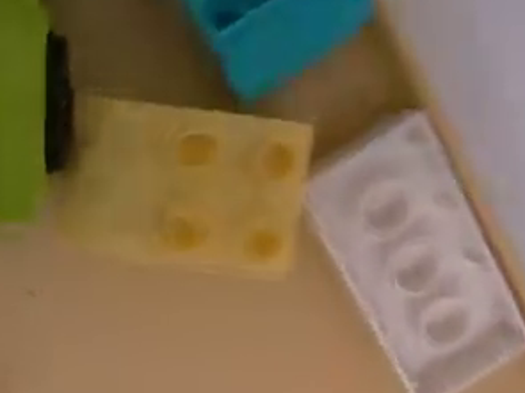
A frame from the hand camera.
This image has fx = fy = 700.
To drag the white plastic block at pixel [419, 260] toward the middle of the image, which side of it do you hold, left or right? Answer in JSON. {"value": "left"}
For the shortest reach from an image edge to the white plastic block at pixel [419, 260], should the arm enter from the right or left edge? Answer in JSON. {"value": "right"}
